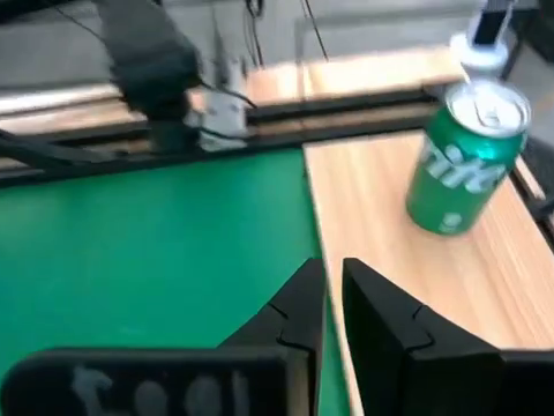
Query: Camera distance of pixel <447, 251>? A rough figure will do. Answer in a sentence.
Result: The camera is 1 foot from pixel <447, 251>.
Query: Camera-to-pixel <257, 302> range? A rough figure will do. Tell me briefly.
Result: 1 foot.
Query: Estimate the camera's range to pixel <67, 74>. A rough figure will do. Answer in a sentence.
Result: Its depth is about 6 feet.
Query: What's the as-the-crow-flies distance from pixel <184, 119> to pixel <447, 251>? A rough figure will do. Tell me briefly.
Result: About 1 foot apart.
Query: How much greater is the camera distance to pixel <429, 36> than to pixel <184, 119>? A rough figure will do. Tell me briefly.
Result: Around 5 feet deeper.
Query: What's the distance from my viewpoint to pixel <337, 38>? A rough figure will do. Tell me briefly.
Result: About 7 feet.
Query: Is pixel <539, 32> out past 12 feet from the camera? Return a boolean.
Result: False
